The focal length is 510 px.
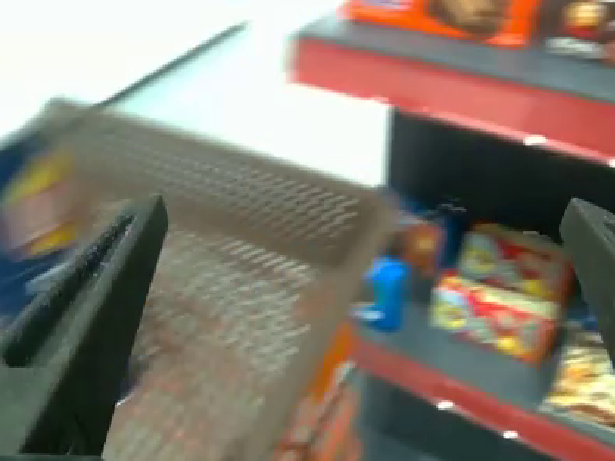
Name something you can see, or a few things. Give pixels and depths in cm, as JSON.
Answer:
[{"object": "basket", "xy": [231, 268], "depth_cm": 43.0}, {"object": "blurred blue can", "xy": [21, 223], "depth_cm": 23.7}]

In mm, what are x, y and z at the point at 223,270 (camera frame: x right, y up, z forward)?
(-68, -33, 429)

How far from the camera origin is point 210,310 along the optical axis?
403 millimetres

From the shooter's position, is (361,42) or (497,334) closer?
(361,42)

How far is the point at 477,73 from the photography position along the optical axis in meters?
0.40

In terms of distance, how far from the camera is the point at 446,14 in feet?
1.42

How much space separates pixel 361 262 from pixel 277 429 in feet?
0.39

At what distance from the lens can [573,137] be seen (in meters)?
0.39

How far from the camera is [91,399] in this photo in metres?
0.09

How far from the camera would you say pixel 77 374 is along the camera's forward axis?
0.09 m

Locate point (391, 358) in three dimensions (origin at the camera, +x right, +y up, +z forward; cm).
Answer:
(11.5, -17.4, 69.2)

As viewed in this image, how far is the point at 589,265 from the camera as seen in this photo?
0.371ft

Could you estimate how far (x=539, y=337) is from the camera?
0.62m

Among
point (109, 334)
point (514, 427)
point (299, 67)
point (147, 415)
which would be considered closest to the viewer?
point (109, 334)

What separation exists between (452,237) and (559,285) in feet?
0.50

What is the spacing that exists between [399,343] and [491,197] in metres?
0.24

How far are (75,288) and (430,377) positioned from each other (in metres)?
0.64

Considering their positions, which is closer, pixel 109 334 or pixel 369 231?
pixel 109 334
